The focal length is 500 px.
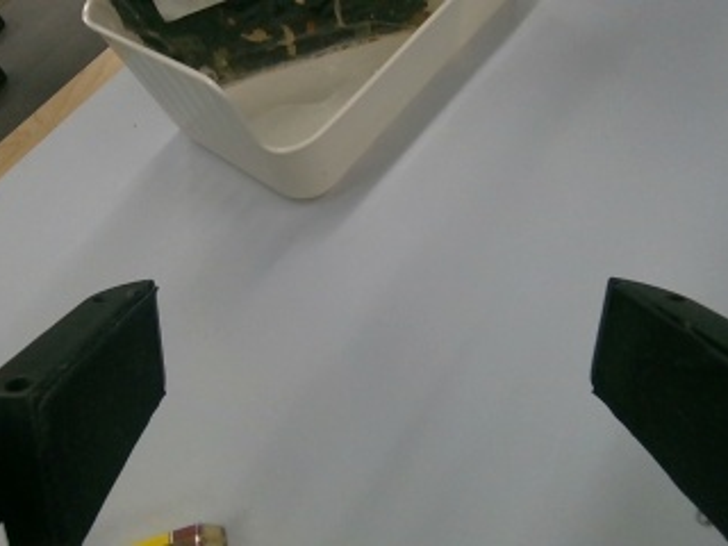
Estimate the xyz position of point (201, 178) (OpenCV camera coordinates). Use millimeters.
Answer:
(-100, -58, 294)

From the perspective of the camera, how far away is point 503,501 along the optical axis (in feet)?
0.620

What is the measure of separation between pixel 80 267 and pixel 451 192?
0.709 ft

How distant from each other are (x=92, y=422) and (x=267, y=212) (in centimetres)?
21.2

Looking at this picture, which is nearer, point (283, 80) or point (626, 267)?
point (626, 267)

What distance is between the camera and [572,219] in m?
0.240

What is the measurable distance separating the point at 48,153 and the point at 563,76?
1.111ft

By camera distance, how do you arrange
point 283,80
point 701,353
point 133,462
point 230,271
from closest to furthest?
1. point 701,353
2. point 133,462
3. point 230,271
4. point 283,80

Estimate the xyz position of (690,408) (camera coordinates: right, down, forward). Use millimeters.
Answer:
(49, 20, 77)

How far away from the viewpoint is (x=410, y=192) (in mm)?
263

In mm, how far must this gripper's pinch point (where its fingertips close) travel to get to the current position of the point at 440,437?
111

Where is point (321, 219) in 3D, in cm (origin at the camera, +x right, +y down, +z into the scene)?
(-2.3, -2.9, 26.4)

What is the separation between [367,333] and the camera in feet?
0.753

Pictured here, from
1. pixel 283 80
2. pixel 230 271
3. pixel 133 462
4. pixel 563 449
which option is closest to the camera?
pixel 563 449

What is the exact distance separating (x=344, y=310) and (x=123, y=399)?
0.530 feet

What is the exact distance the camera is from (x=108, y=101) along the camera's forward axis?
13.71 inches

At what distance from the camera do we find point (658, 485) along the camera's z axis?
0.184 m

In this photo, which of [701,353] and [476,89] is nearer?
[701,353]

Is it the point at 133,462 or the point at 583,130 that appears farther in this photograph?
the point at 583,130

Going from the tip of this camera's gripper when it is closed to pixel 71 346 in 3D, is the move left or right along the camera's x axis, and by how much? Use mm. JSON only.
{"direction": "left", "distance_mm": 42}

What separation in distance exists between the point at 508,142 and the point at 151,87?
0.640 feet

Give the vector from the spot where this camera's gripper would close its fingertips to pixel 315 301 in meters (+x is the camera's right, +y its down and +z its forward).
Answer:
(-0.025, 0.006, 0.128)

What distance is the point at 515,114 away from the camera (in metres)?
0.276

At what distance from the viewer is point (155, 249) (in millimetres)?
275

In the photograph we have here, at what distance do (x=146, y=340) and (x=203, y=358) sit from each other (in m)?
0.159

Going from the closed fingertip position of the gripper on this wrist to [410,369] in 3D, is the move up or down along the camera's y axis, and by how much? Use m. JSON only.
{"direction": "down", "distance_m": 0.035}

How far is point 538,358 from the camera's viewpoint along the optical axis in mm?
212
